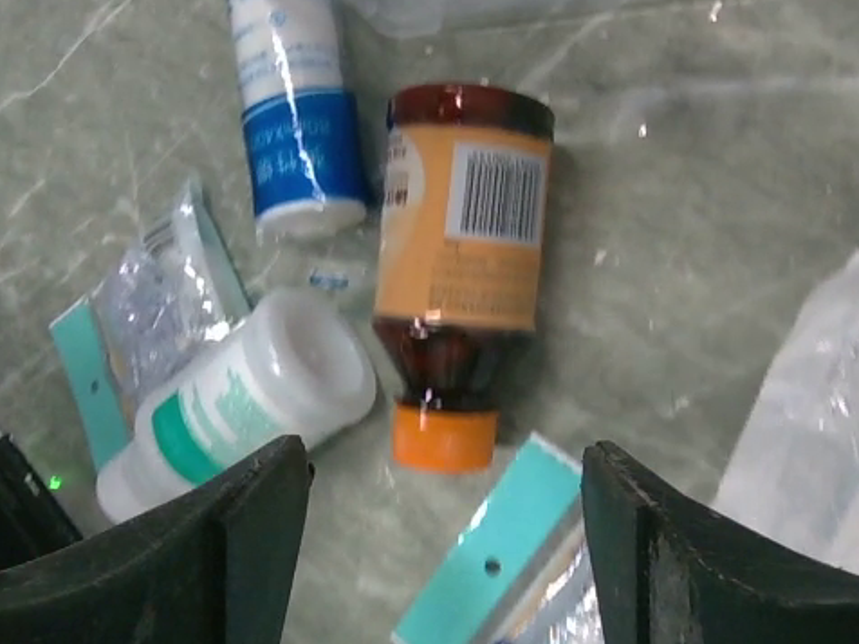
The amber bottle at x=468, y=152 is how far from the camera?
Maybe 17.2cm.
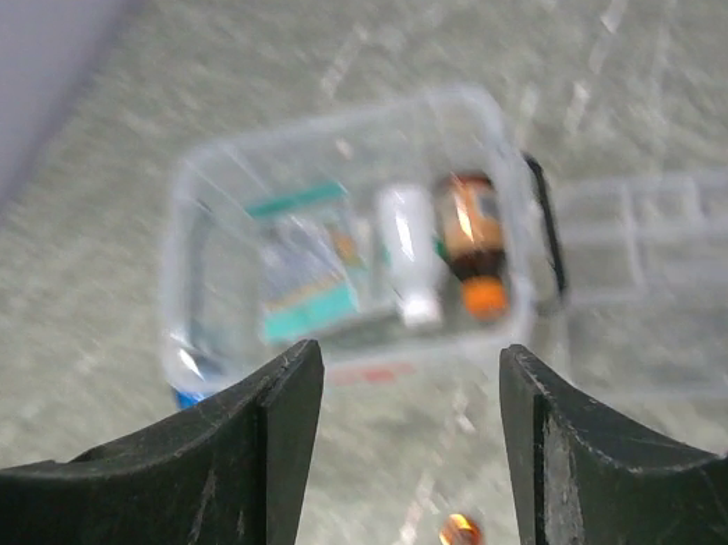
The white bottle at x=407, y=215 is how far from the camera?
Maybe 40.0cm.
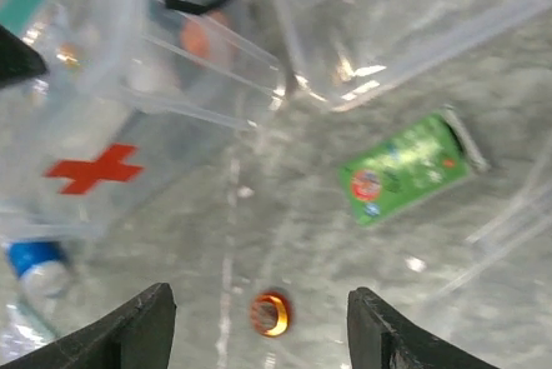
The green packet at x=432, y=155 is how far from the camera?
Maybe 21.9cm.
